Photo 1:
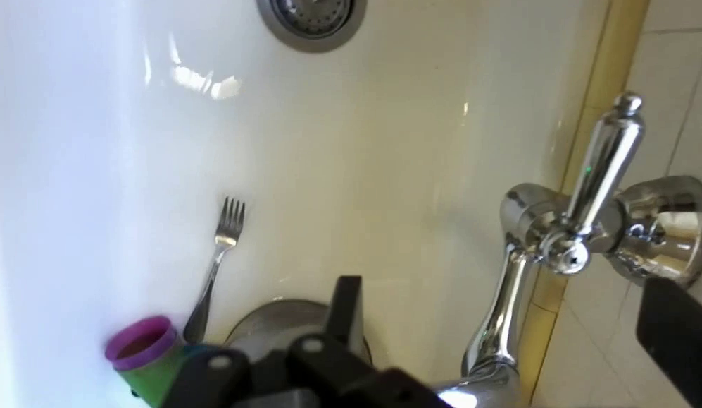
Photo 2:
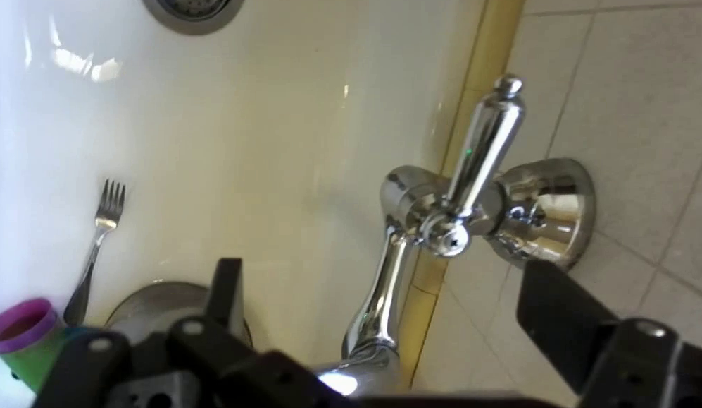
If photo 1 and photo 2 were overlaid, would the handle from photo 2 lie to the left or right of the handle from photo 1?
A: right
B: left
B
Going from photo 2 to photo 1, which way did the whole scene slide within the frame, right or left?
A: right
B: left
A
